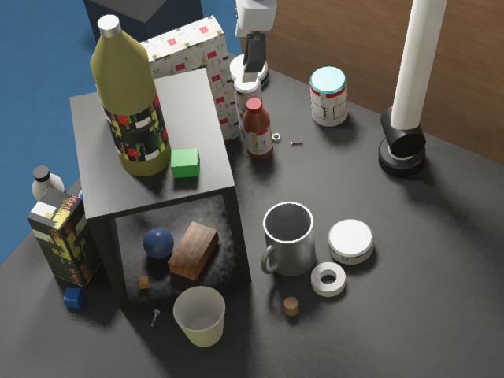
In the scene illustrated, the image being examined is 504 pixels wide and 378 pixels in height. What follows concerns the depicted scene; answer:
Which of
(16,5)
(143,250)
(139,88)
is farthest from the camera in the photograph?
(16,5)

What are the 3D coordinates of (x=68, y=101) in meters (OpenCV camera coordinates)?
(-0.634, -0.304, 3.522)

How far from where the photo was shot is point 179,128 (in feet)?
5.731

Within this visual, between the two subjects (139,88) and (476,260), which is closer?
(139,88)

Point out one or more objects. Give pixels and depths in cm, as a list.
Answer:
- can (350, 242): 189.6 cm
- bottle (257, 130): 200.4 cm

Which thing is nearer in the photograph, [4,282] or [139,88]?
[139,88]

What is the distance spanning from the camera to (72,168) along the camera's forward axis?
3341 millimetres

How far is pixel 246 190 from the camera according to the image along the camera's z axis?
203.3 centimetres

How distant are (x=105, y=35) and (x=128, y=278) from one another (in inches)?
23.27

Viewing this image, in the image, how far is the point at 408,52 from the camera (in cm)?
178.2

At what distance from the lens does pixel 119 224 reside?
6.539 feet

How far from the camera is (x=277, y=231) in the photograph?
6.317 feet

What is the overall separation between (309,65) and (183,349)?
853 mm

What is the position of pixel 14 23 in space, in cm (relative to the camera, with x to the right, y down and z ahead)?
(-88.3, -61.7, 378.4)

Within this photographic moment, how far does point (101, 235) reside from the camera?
5.559 ft

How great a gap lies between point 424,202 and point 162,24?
164.3 centimetres

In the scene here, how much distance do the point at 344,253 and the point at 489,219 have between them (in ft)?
0.964

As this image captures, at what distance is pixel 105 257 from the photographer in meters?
1.744
